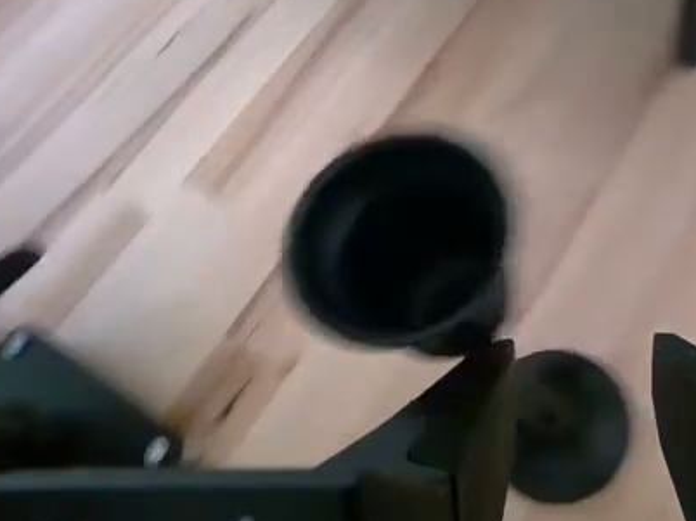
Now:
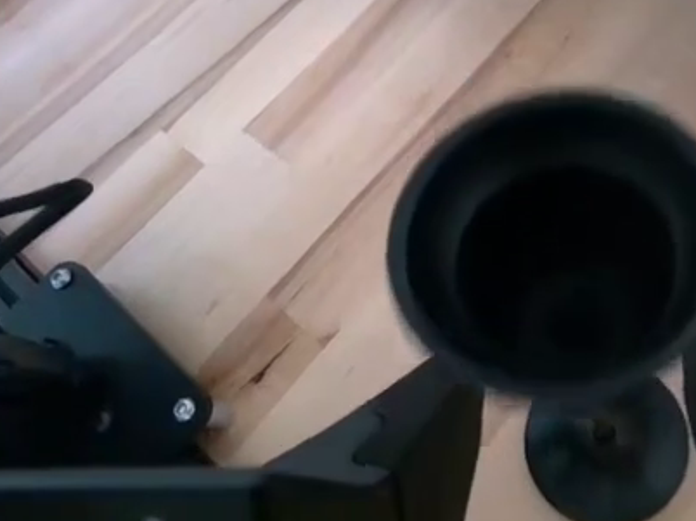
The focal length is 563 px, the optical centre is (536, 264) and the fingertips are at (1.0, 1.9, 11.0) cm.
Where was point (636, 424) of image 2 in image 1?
[575, 405]
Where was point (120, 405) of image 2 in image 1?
[91, 458]
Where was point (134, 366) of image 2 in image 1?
[98, 419]
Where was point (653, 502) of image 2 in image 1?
[599, 476]
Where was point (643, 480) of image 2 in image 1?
[586, 455]
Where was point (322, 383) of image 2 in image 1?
[290, 406]
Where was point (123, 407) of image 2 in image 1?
[94, 459]
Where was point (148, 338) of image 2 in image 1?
[109, 391]
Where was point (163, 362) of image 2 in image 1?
[128, 412]
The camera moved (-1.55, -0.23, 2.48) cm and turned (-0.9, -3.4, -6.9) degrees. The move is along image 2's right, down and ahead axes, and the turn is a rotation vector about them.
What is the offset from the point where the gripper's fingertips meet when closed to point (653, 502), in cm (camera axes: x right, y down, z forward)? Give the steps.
Same point in image 1: (599, 476)
Lens distortion: small
Without the rotation = (599, 476) rotated by (0.9, 3.4, 6.9) degrees = (607, 475)
Parallax in x = 607 - 653 = -46 px
Pixels from centre = 607 - 536 = 71 px
Depth = (focal length * move right - pixels from centre * move ahead) / parallax = (563 * (-1.55) - 71 * 2.48) / (-46) = (-872.65 - 176.08) / (-46) = -1048.73 / (-46) = 22.8 cm
Right of the camera = (x - centre x) * depth / focal length = (653 - 536) * 22.8 / 563 = 4.7 cm
Down from the camera = (y - centre y) * depth / focal length = (502 - 264) * 22.8 / 563 = 9.6 cm
Offset = (right, down, depth) - fingertips = (4.7, 9.6, 22.8) - (1.0, 1.9, 11.0) = (3.7, 7.7, 11.8) cm
Between the fingers? no
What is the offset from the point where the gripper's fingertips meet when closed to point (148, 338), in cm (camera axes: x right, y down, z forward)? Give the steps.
Same point in image 1: (109, 391)
Lens distortion: small, but the parallax is too slight for a reliable depth
Depth by eye: about 26.6 cm
Right of the camera: about -18.6 cm
Down from the camera: about 3.5 cm
Offset = (right, down, depth) - fingertips = (-18.6, 3.5, 26.6) - (1.0, 1.9, 11.0) = (-19.6, 1.6, 15.6) cm
Between the fingers? no
